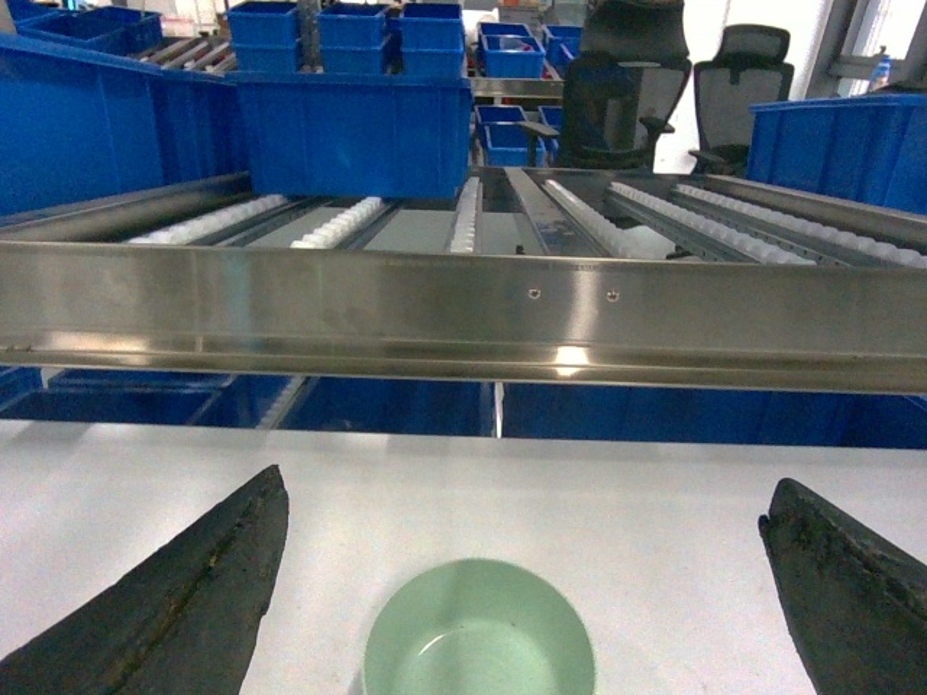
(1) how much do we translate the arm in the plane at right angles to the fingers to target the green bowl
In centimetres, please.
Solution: left: 1.0cm / down: 25.6cm
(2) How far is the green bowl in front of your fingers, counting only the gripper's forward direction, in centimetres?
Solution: roughly 14.3cm
